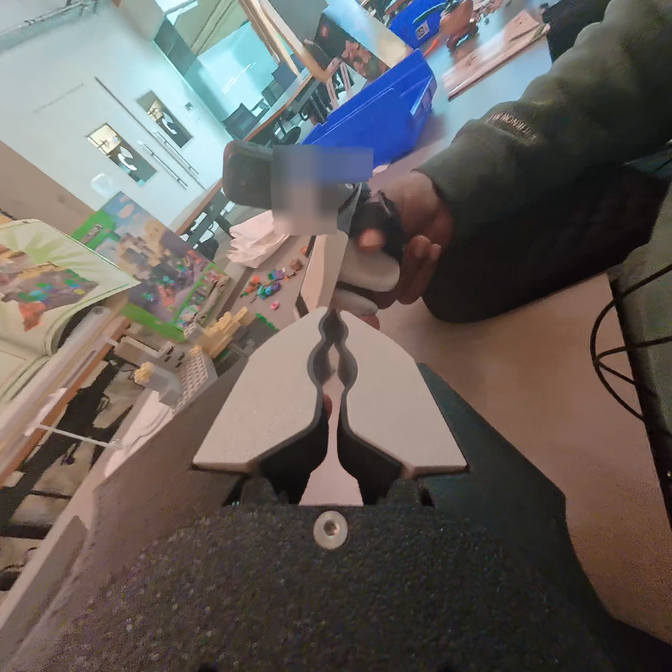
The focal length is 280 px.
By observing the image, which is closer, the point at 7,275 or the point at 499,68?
the point at 7,275

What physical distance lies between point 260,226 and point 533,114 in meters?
0.601

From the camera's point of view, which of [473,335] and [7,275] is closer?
[473,335]

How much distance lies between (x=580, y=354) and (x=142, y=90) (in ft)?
21.761

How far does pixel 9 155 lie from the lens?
340.9 centimetres

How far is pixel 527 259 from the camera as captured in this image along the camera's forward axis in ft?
0.735

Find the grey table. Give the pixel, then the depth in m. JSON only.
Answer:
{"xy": [509, 400], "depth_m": 0.193}

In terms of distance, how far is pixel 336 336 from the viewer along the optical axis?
0.398 ft

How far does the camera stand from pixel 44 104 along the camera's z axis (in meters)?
3.581

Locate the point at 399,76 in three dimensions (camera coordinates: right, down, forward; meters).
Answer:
(0.137, -0.556, 0.604)

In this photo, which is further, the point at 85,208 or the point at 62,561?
the point at 85,208

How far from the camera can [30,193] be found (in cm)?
374.0

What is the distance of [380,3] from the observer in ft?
7.846

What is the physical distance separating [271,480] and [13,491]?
1920 mm

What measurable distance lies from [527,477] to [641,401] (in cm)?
15.8

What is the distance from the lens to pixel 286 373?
0.292 feet

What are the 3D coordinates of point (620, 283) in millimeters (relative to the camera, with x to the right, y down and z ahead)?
(194, -36, 192)

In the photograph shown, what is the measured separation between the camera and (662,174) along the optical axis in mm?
211
